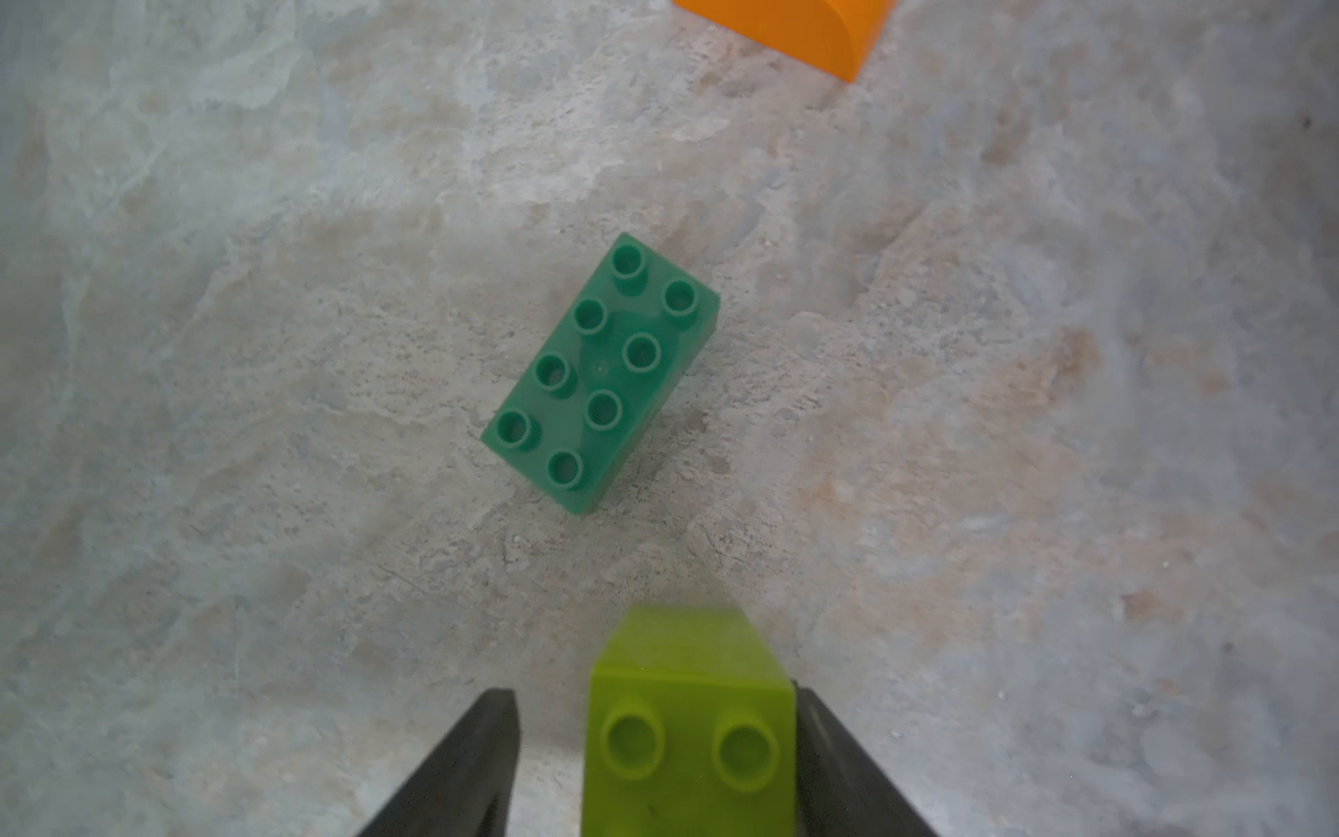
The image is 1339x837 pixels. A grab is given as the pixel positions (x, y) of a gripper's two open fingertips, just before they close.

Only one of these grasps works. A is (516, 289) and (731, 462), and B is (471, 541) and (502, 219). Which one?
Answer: A

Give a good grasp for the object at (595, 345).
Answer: [[534, 329], [691, 444]]

